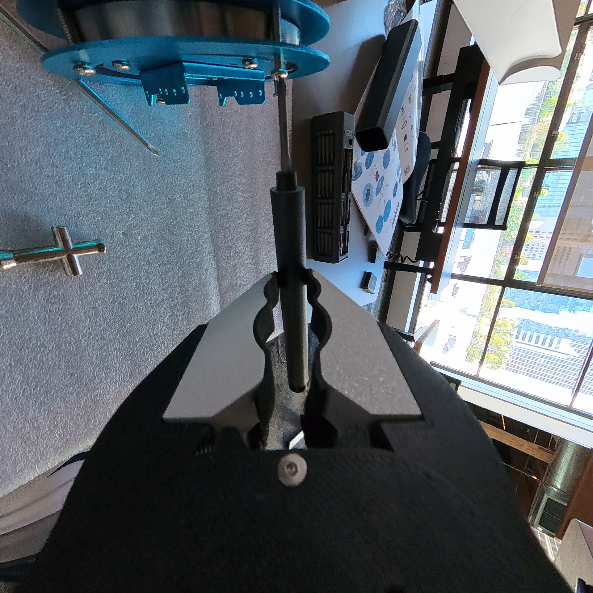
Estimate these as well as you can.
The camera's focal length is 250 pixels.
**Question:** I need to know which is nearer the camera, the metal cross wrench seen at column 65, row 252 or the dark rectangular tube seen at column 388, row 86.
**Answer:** Looks like the metal cross wrench.

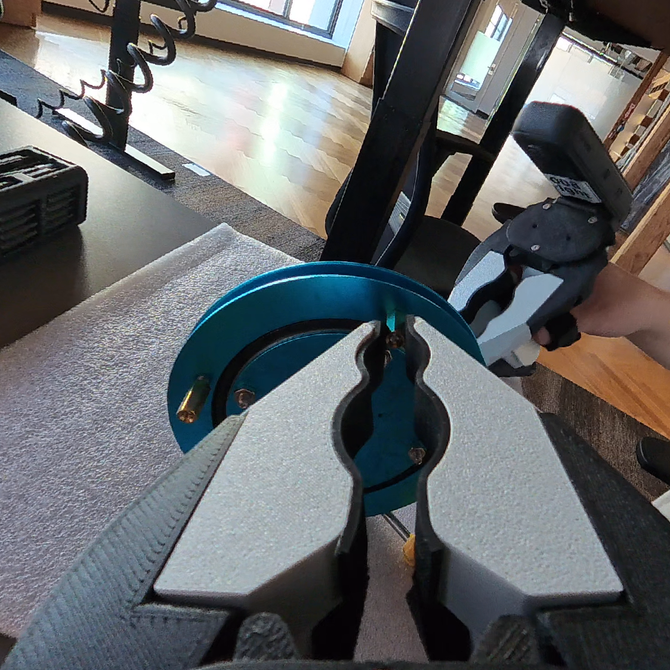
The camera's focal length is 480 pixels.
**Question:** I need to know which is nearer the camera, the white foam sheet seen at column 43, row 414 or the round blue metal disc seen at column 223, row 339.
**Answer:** Looks like the round blue metal disc.

